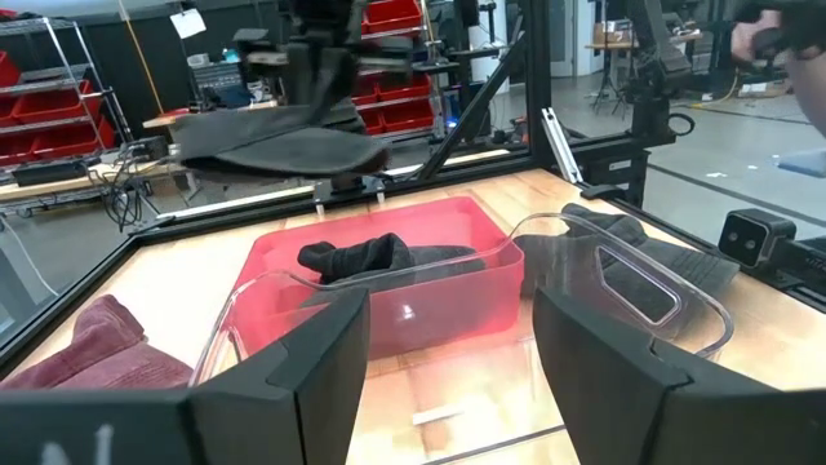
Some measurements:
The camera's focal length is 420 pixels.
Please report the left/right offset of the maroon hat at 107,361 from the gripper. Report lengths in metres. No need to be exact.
left 0.27 m
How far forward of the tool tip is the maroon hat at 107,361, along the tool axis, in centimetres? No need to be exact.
19 cm
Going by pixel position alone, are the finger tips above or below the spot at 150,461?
above
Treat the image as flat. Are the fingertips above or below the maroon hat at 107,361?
above
